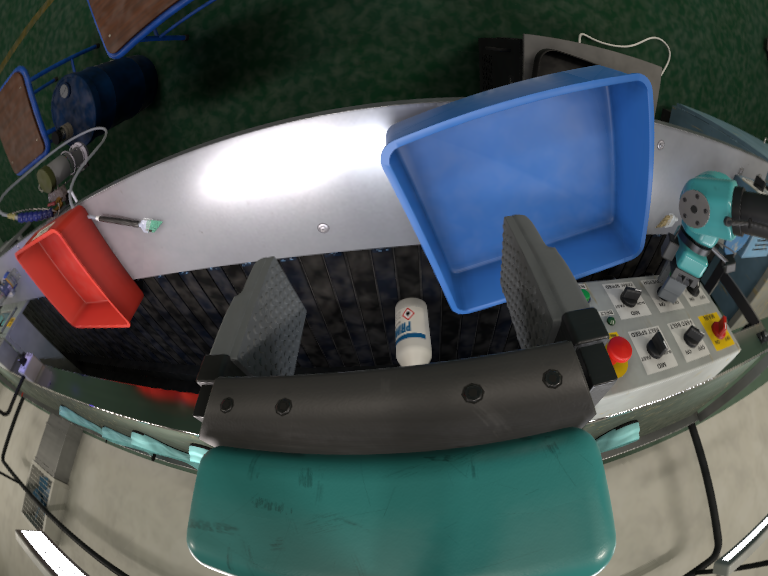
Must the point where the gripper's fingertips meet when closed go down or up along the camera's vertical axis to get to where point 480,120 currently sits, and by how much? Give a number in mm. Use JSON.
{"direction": "up", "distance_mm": 226}

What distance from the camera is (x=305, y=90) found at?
3.133 ft

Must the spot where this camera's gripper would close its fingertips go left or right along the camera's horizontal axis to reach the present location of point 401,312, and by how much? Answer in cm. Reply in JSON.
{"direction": "right", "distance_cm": 3.4}

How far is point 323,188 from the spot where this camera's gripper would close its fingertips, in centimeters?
37.3

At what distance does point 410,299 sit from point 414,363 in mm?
152

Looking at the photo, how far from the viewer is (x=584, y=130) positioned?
0.36 meters

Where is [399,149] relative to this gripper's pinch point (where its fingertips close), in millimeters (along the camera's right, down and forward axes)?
(19, -190, 277)

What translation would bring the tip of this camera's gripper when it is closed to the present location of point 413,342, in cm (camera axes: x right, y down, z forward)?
(5.3, 11.3, 45.4)

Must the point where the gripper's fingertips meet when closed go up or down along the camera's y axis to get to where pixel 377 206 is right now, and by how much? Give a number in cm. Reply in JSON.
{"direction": "up", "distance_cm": 12.3}

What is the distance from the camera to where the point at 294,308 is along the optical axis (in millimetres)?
138

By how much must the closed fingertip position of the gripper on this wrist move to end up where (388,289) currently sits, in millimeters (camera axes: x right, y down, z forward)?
(6, 11, 525)

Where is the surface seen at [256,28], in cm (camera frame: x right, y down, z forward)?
(-45.9, -93.3, 75.6)

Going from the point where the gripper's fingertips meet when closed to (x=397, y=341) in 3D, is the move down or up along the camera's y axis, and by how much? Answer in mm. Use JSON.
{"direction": "down", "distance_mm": 116}

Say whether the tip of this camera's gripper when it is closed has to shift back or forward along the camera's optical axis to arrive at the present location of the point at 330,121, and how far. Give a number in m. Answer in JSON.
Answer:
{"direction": "forward", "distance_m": 0.250}

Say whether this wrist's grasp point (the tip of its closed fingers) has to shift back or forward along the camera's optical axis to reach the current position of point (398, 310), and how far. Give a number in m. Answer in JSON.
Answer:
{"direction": "forward", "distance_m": 0.532}

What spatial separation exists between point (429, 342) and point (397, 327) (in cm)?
7.5

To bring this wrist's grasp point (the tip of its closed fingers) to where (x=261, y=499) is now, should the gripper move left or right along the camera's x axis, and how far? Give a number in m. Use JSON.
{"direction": "left", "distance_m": 0.029}

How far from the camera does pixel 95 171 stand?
1067 millimetres

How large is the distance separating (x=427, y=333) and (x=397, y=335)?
6.1cm

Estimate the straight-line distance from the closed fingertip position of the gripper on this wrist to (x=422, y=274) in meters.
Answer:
0.50
